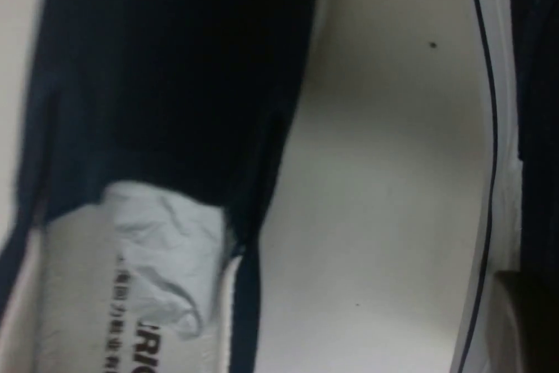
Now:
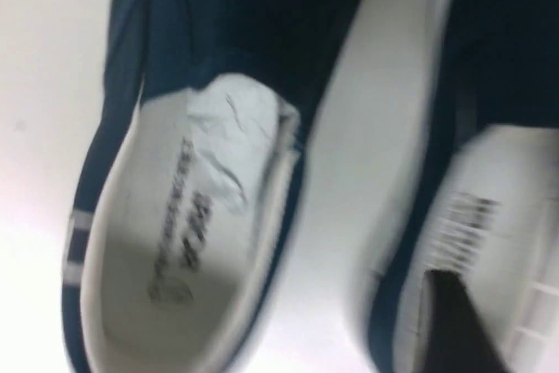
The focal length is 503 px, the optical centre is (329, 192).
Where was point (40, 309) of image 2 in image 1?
out of view
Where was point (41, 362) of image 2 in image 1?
out of view
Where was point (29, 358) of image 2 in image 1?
out of view
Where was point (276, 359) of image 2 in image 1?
out of view
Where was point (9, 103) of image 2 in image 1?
out of view
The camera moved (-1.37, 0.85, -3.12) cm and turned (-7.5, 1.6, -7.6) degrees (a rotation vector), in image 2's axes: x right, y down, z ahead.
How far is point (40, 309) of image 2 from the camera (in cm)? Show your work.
Same point in image 1: out of view, so can't triangulate
Estimated depth ≈ 23.4 cm
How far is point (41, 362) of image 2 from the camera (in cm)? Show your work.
Same point in image 1: out of view, so can't triangulate
Estimated depth ≈ 23.8 cm
